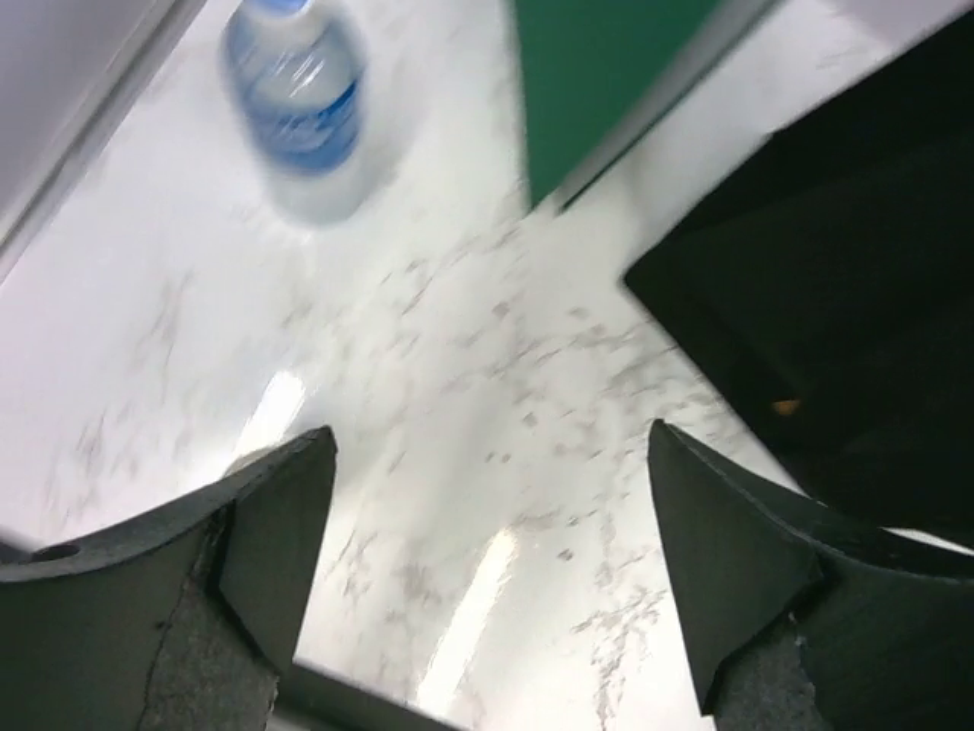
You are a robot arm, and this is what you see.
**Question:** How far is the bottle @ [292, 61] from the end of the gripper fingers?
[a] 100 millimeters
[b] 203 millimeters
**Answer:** b

